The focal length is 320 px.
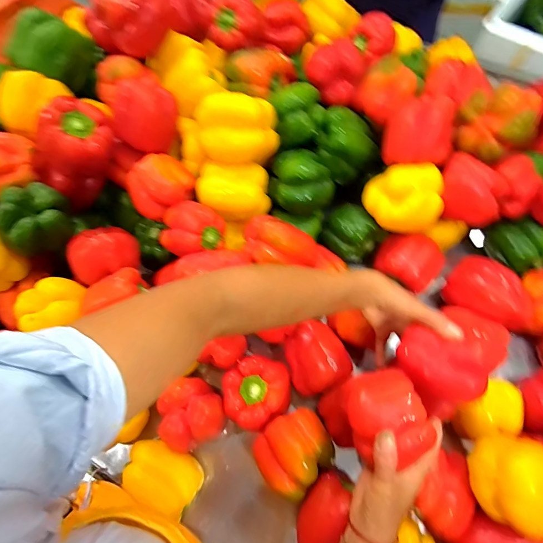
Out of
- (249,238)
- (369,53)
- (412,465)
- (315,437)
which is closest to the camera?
(412,465)

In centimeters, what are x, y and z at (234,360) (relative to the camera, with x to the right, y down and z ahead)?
(-5.1, 12.5, 44.9)

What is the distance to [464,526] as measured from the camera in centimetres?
36.5

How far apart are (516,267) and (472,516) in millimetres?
364

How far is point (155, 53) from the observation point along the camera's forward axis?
0.526m

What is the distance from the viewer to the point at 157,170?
0.457 meters

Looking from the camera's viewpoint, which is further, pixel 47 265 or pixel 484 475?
pixel 47 265

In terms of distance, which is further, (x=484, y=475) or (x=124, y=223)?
(x=124, y=223)

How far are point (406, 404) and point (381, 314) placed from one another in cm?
11.3

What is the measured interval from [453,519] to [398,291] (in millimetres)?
267

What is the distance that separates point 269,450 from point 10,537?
0.323 meters

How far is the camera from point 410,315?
363mm

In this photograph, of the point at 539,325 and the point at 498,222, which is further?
the point at 498,222

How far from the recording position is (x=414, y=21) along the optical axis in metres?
0.941

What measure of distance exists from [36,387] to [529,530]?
467 mm

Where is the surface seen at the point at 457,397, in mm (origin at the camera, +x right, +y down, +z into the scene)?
(199, 135, 343)

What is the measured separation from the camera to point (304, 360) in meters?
0.445

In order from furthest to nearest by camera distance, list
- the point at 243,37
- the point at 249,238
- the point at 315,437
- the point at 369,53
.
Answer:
1. the point at 369,53
2. the point at 243,37
3. the point at 249,238
4. the point at 315,437

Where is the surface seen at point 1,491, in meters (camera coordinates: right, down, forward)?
(-0.104, 0.084, 0.123)

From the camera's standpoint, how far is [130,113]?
44.9 centimetres

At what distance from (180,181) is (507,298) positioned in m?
0.497

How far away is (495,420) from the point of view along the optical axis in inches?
16.06

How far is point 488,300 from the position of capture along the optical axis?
463 millimetres
